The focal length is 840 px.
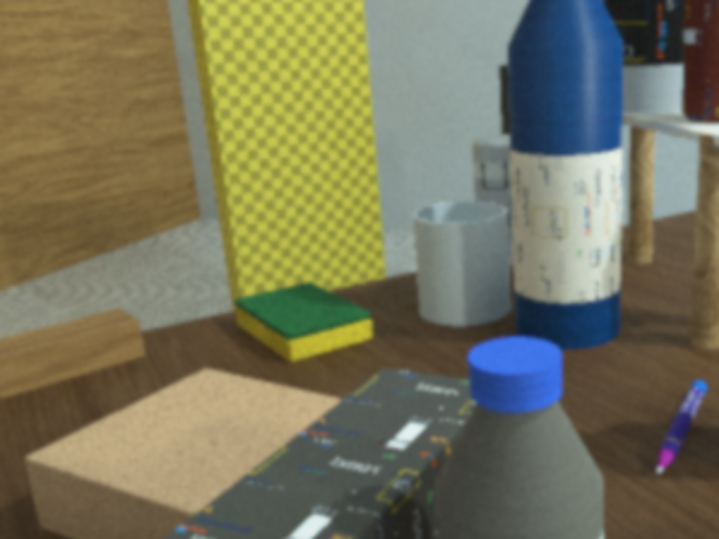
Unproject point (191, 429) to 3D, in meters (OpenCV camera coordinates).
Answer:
(-0.090, 0.089, 0.488)

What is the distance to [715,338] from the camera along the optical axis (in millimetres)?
615

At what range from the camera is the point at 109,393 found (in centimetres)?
65.8

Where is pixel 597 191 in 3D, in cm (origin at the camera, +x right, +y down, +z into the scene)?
(17.9, -5.9, 61.1)

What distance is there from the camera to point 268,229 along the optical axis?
2215 millimetres

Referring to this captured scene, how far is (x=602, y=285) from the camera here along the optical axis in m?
0.634

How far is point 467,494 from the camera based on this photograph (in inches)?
10.23

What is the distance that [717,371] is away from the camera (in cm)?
57.9

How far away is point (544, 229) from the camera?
2.052 ft

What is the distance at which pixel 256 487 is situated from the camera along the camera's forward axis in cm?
31.3

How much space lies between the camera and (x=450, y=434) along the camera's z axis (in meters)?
0.333

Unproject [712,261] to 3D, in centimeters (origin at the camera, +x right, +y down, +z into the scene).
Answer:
(26.7, -0.7, 59.8)
